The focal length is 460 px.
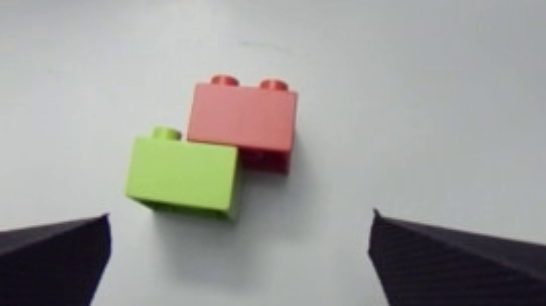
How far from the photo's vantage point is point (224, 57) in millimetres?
174

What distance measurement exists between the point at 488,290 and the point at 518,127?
122mm

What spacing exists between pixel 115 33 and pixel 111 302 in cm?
10.7

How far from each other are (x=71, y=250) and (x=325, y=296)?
0.091 meters

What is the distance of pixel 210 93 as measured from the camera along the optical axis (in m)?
0.136

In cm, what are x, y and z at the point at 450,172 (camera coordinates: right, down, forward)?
(6.6, 0.8, 16.2)

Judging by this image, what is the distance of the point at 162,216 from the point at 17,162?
6.5 cm

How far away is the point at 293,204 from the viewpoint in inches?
6.29

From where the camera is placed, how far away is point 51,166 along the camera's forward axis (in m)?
0.163

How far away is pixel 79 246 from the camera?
9.5 cm

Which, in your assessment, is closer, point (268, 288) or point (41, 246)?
point (41, 246)

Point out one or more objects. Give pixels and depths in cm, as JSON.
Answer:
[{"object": "red brick", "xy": [242, 117], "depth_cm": 13.4}, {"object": "lime-green brick", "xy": [182, 174], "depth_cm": 12.9}]

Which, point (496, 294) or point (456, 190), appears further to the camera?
point (456, 190)

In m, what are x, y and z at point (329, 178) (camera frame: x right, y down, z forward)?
(0.020, 0.009, 0.162)

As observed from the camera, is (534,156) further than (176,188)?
Yes

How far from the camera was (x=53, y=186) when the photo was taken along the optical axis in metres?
0.161

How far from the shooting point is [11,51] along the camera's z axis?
6.91 inches

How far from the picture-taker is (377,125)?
16.7 centimetres
